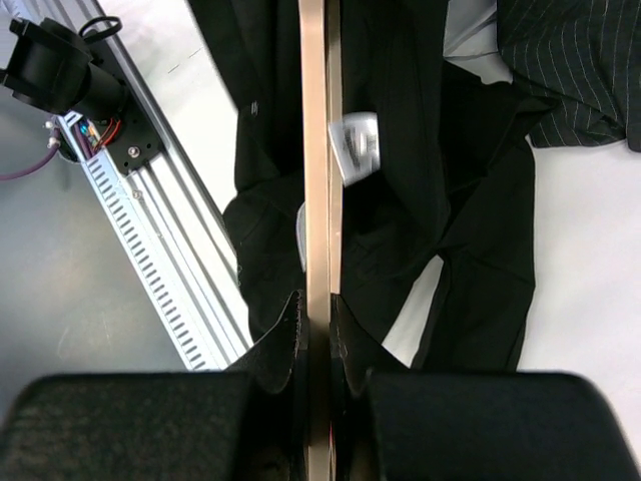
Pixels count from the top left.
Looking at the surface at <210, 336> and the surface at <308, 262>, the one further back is the surface at <210, 336>.
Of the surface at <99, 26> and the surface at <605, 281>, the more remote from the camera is the surface at <99, 26>.
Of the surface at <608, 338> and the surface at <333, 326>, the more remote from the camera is the surface at <608, 338>.
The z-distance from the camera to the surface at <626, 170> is 384 mm.
